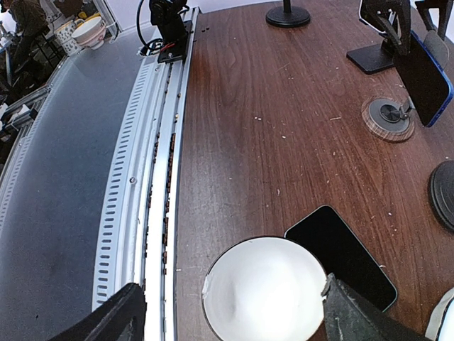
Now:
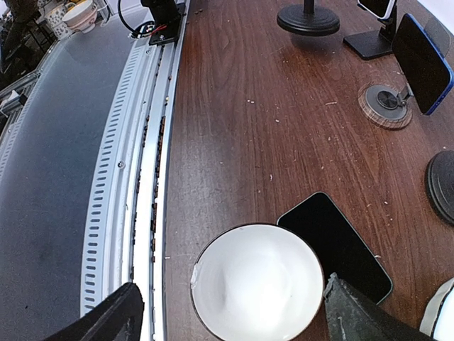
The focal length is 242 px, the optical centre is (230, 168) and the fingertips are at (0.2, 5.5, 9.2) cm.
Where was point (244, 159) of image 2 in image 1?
[252, 175]
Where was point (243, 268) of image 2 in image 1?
[252, 279]
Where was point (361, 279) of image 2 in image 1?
[366, 288]
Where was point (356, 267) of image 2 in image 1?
[361, 277]
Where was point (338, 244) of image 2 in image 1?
[343, 254]
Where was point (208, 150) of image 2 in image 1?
[217, 167]
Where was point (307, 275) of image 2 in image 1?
[315, 285]
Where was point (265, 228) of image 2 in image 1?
[273, 240]
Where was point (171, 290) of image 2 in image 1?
[182, 301]
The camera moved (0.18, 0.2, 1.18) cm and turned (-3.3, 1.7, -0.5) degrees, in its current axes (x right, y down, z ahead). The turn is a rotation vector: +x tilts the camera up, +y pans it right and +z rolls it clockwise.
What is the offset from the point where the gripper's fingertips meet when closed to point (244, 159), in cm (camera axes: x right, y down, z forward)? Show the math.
Match in image 1: (252, 175)
Lens distortion: small
Without the rotation = (252, 175) rotated by (3.3, -1.7, 0.5) degrees = (245, 161)
Disparity in y = 161 - 159 = 2 px, too small to triangulate
Depth ≈ 30.9 cm
Right of the camera = (x - centre x) · depth / focal length = (244 - 230) · 30.9 / 242 = 1.8 cm
Down from the camera = (y - centre y) · depth / focal length = (159 - 168) · 30.9 / 242 = -1.1 cm
From the fingertips = (right, down, depth) - fingertips = (1.8, -1.1, 30.9) - (0.2, 5.5, 9.2) = (1.6, -6.6, 21.7) cm
Between the fingers? no
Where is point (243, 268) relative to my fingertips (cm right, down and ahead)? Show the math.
Match in image 1: (252, 279)
Lens distortion: small
Without the rotation = (252, 279) rotated by (3.3, -1.7, 0.5) degrees = (243, 262)
Disparity in y = 262 - 268 = -6 px, too small to triangulate
Depth ≈ 19.8 cm
Right of the camera ≈ 1.1 cm
Down from the camera ≈ 8.7 cm
From the fingertips = (right, down, depth) - fingertips = (1.1, 8.7, 19.8) - (0.2, 5.5, 9.2) = (0.9, 3.2, 10.6) cm
Between the fingers? no
